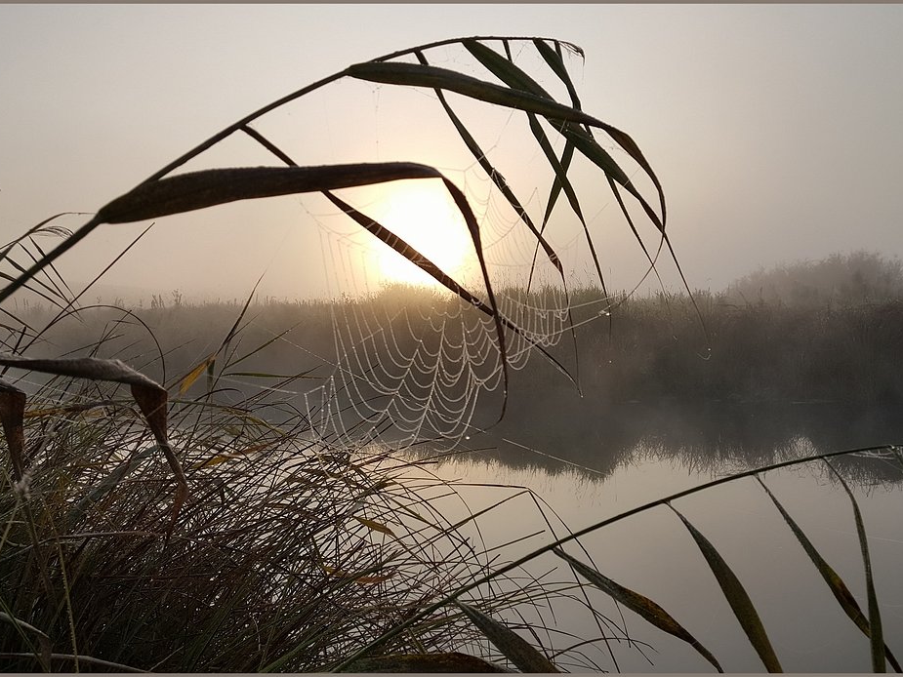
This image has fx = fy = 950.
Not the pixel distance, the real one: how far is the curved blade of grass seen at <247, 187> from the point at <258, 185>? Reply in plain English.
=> Roughly 0.7 cm in a straight line.
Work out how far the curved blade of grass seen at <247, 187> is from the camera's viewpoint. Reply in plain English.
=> Around 64.5 cm.
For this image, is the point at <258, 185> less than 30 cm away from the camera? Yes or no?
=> no
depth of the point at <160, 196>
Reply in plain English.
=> The camera is 64.1 cm from the point at <160, 196>.
